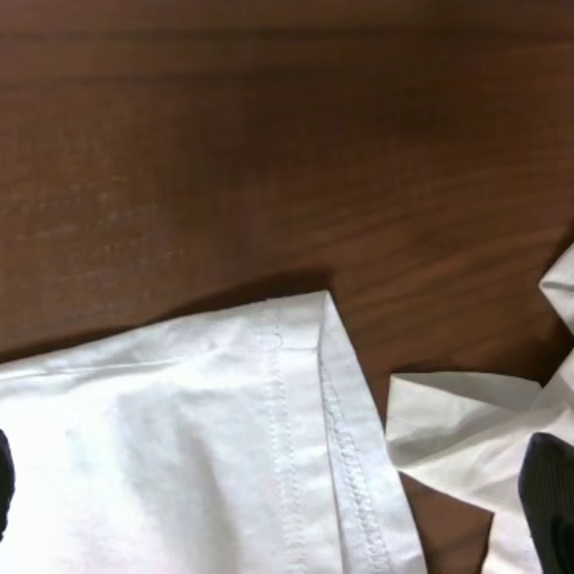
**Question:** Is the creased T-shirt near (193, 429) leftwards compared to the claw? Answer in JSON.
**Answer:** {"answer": true}

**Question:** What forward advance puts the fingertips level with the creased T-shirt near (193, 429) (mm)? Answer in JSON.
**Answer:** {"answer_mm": 79}

